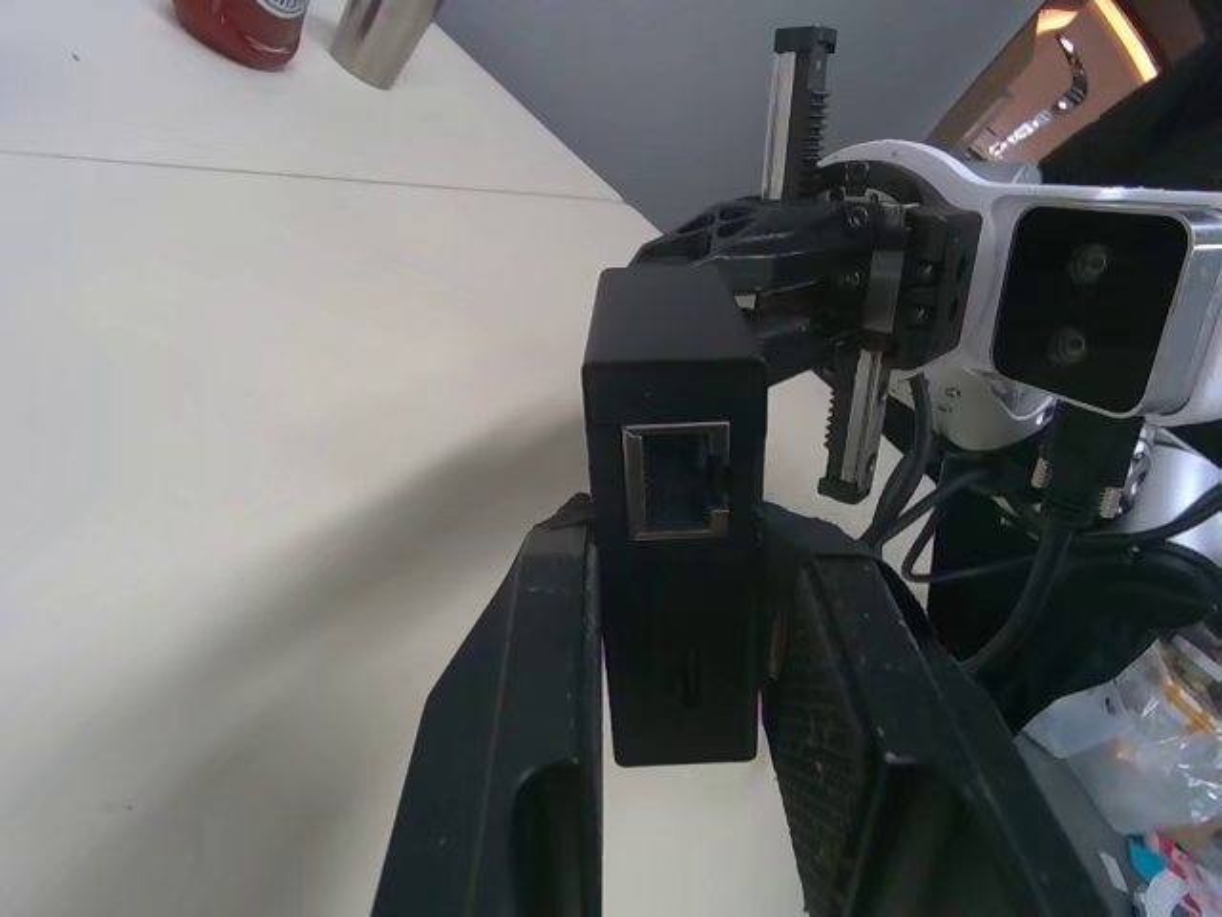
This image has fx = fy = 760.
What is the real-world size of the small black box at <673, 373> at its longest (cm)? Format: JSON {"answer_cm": 7.1}
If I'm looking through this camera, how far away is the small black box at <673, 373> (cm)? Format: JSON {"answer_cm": 8.2}
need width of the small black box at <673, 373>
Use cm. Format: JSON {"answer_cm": 1.9}
